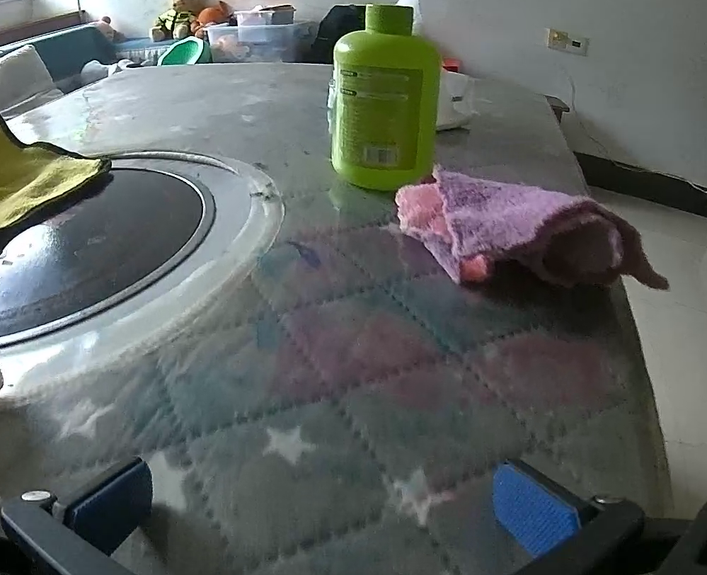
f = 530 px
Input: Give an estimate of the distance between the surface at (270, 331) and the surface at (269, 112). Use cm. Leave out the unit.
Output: 35.9
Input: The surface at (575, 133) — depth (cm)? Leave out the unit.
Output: 217.5
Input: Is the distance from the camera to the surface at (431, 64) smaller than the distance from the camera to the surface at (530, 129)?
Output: yes
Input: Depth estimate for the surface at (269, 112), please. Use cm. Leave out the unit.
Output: 51.1
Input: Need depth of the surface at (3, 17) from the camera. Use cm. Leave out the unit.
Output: 228.6
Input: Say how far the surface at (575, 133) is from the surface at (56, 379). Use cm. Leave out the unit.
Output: 240.3
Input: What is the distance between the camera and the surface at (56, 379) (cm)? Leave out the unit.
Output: 18.3
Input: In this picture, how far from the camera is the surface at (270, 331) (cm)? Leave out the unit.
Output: 21.4
